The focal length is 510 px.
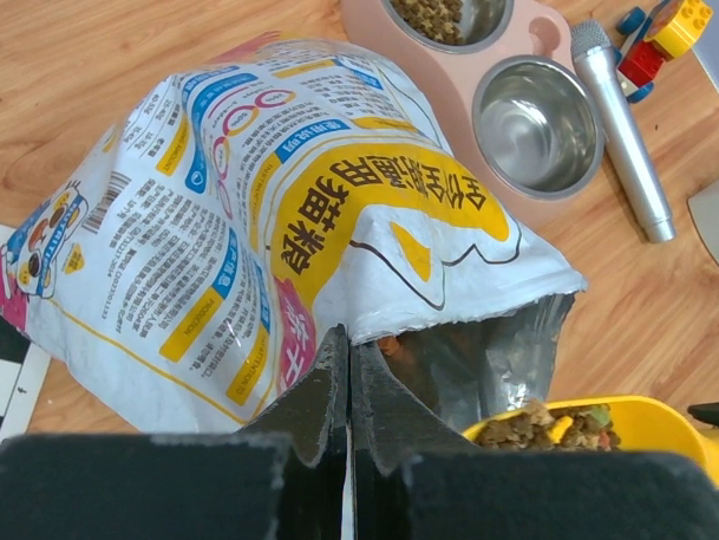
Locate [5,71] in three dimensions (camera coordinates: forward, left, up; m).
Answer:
(0.387, 0.272, 0.152)

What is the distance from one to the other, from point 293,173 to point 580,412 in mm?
145

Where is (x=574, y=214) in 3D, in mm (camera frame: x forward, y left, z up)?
(517, -217, 56)

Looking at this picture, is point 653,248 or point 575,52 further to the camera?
point 653,248

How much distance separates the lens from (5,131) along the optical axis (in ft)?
1.251

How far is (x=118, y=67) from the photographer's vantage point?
412 mm

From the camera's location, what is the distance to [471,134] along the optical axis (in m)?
0.437

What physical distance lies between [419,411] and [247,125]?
0.153 m

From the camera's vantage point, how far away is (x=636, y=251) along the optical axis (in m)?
0.533

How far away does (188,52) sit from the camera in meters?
0.429

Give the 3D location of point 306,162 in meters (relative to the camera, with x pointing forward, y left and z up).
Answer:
(0.180, 0.019, 0.038)

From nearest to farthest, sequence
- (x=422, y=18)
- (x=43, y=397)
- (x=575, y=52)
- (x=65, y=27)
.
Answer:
(x=43, y=397) → (x=65, y=27) → (x=422, y=18) → (x=575, y=52)

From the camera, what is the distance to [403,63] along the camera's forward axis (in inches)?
17.76

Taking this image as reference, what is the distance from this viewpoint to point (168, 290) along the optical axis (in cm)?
21.8

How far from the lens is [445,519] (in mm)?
32

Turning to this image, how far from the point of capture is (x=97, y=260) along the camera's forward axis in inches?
9.05

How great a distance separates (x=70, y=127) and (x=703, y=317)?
63.3cm

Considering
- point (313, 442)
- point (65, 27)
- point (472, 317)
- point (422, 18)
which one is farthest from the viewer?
point (422, 18)

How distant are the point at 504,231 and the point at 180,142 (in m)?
0.151

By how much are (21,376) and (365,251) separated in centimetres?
33.1

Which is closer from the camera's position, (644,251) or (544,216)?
(544,216)

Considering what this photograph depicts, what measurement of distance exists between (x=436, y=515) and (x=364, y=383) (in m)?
0.070

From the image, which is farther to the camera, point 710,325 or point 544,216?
point 710,325
